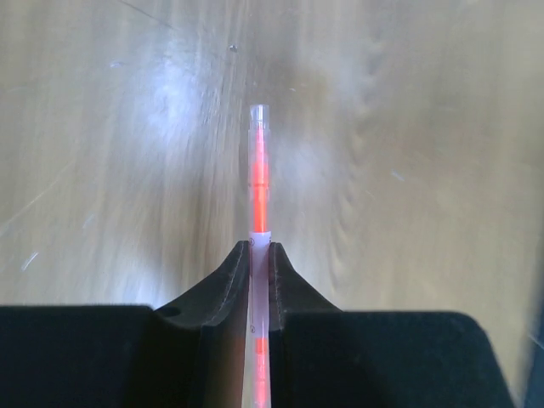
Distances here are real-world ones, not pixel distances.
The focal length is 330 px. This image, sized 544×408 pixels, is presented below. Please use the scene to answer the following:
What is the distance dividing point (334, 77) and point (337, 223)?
0.10 meters

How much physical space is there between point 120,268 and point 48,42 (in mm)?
132

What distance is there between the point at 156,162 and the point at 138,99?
38mm

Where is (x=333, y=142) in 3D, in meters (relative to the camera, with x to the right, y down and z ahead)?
(0.041, -0.045, 0.228)

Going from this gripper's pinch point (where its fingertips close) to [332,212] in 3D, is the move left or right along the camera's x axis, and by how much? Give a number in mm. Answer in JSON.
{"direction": "right", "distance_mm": 47}

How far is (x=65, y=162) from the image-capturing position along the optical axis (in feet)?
0.61

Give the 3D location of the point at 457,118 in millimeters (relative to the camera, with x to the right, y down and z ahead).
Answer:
(140, -68, 252)

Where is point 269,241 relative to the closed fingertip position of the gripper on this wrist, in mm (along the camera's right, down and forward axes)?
(4, -4, 1)

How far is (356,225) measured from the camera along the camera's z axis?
237 mm

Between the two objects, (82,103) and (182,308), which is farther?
(82,103)

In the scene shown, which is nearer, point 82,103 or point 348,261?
point 82,103

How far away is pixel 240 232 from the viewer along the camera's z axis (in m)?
0.21

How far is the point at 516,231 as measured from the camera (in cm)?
27.6

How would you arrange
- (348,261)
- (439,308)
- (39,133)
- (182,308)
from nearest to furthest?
(182,308) → (39,133) → (348,261) → (439,308)

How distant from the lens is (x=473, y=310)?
270mm

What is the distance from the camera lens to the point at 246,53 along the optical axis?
0.21 meters

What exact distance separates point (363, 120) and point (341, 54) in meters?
0.05

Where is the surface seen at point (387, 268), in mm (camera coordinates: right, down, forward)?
(84, 44, 246)

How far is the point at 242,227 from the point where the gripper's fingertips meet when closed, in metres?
0.07

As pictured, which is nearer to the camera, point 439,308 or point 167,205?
point 167,205

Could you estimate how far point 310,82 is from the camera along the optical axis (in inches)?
8.67

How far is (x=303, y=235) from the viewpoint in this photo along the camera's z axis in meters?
0.23

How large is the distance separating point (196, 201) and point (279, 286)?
127 millimetres

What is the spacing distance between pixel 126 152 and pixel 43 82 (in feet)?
0.18

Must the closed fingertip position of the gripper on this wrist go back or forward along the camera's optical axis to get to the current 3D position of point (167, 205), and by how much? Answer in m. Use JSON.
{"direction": "forward", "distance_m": 0.054}

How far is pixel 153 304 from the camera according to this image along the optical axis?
205 mm

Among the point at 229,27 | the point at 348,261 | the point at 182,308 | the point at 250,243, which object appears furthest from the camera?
the point at 348,261
